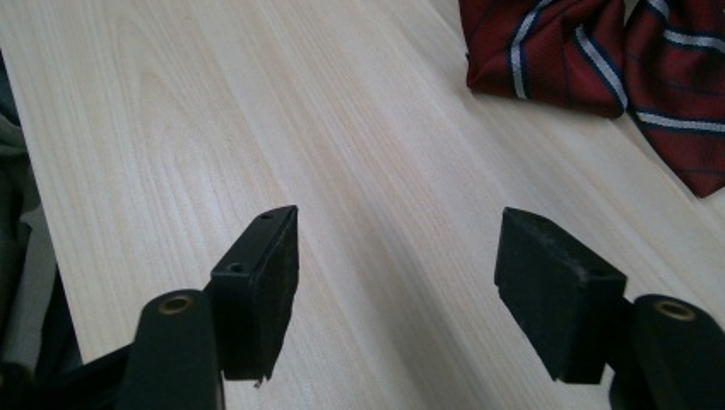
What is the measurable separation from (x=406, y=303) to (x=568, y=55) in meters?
0.122

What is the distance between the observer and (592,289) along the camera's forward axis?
0.067 m

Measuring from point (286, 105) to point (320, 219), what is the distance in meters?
0.060

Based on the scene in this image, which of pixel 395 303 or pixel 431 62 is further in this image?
pixel 431 62

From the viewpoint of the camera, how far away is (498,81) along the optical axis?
0.521 ft

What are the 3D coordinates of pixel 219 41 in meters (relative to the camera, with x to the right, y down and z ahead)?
(-0.074, -0.086, 0.192)

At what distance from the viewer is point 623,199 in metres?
0.152

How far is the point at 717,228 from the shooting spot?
0.477 ft

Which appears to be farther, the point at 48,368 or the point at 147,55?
the point at 48,368

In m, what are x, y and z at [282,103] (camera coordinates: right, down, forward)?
(-0.038, -0.050, 0.179)

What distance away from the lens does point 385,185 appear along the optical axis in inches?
6.40

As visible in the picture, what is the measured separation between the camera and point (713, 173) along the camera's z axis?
146mm

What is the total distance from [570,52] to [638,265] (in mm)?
91

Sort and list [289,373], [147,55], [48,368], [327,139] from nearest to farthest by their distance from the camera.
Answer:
[289,373] → [327,139] → [147,55] → [48,368]

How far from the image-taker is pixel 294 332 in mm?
150

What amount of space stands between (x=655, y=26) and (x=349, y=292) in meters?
0.162

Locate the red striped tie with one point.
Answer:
[599,58]

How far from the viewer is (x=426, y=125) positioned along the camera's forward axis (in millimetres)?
168
